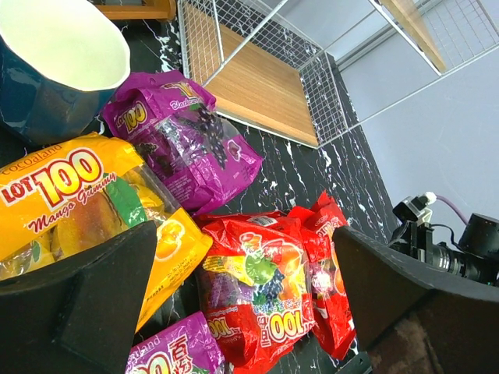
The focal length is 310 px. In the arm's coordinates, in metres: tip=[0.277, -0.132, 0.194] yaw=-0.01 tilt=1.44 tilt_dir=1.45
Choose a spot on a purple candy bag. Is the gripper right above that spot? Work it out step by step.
Purple candy bag: pixel (184, 348)
Going straight down, the gripper lands at: (134, 278)
Error right in the picture ≈ 0.055 m
Error up in the picture ≈ -0.047 m
Picture right, in the arm's axes = (cos(yaw), sin(yaw)) = (cos(-0.01), sin(-0.01)) = (1.000, -0.010)
Picture up, in the arm's axes = (-sin(yaw), cos(yaw)) = (0.010, 1.000)
Move = error right × picture right + error up × picture up = 0.055 × (1.000, -0.010) + (-0.047) × (0.010, 1.000) = (0.055, -0.048) m
New position = tip + move = (0.277, -0.132) + (0.055, -0.048) = (0.332, -0.180) m
Length of the move = √(0.055² + (-0.048)²) = 0.073 m
Lined up (within 0.02 m)? 0.073 ≥ 0.02, so no
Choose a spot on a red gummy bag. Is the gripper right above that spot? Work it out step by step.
Red gummy bag: pixel (333, 330)
Going straight down, the gripper lands at: (134, 278)
Error right in the picture ≈ 0.266 m
Error up in the picture ≈ -0.019 m
Picture right, in the arm's axes = (cos(yaw), sin(yaw)) = (cos(-0.01), sin(-0.01)) = (1.000, -0.010)
Picture up, in the arm's axes = (-sin(yaw), cos(yaw)) = (0.010, 1.000)
Move = error right × picture right + error up × picture up = 0.266 × (1.000, -0.010) + (-0.019) × (0.010, 1.000) = (0.266, -0.022) m
New position = tip + move = (0.277, -0.132) + (0.266, -0.022) = (0.543, -0.154) m
Length of the move = √(0.266² + (-0.022)²) = 0.267 m
Lined up (within 0.02 m)? 0.267 ≥ 0.02, so no
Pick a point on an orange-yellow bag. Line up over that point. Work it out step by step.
Orange-yellow bag: pixel (79, 191)
Going straight down, the gripper lands at: (134, 278)
Error right in the picture ≈ -0.057 m
Error up in the picture ≈ 0.053 m
Picture right, in the arm's axes = (cos(yaw), sin(yaw)) = (cos(-0.01), sin(-0.01)) = (1.000, -0.010)
Picture up, in the arm's axes = (-sin(yaw), cos(yaw)) = (0.010, 1.000)
Move = error right × picture right + error up × picture up = -0.057 × (1.000, -0.010) + 0.053 × (0.010, 1.000) = (-0.056, 0.054) m
New position = tip + move = (0.277, -0.132) + (-0.056, 0.054) = (0.221, -0.078) m
Length of the move = √((-0.056)² + 0.054²) = 0.078 m
Lined up before the move (within 0.02 m)? 0.078 ≥ 0.02, so no
